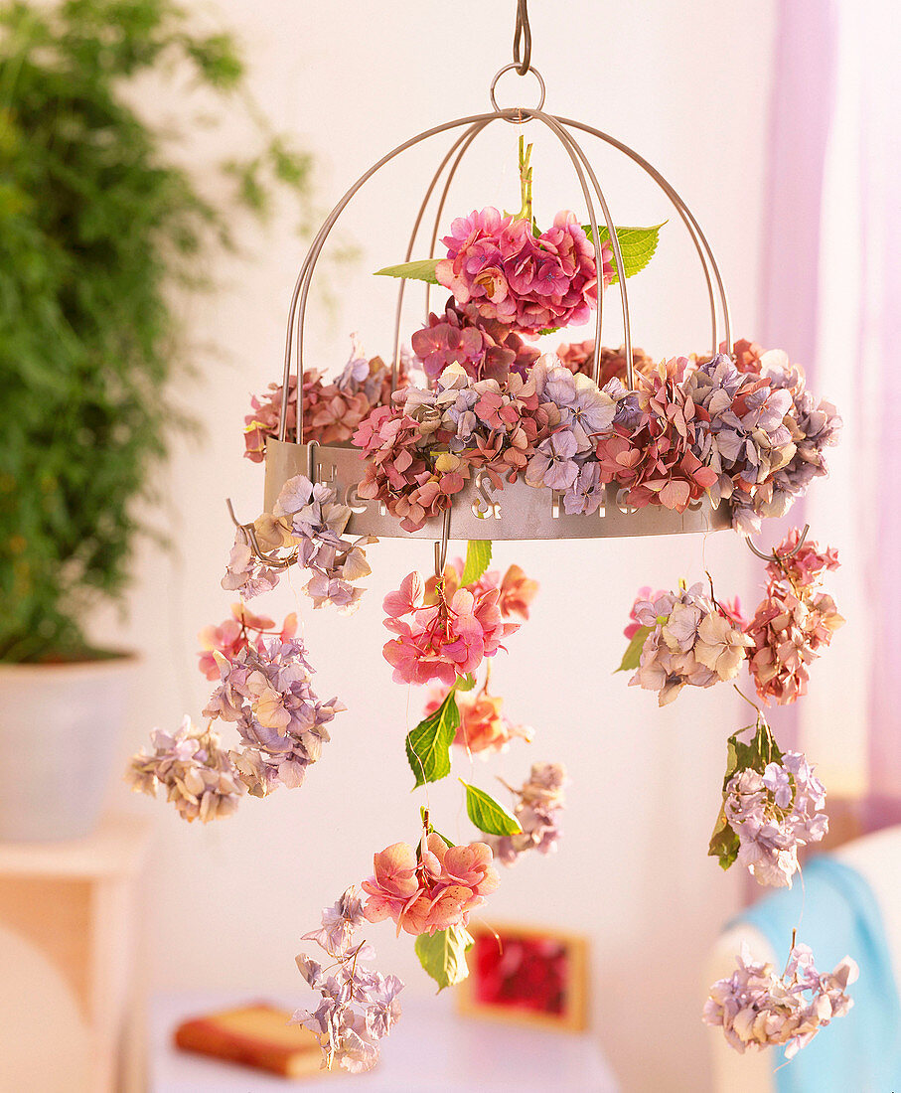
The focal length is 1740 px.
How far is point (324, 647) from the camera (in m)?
2.611
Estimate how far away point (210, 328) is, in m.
2.685
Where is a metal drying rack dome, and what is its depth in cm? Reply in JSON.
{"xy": [482, 494], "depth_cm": 114.6}
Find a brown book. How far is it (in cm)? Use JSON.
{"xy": [253, 1039], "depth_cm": 240.7}
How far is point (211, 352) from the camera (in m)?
2.674
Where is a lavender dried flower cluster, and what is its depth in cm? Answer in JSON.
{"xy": [348, 990], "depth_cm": 116.2}
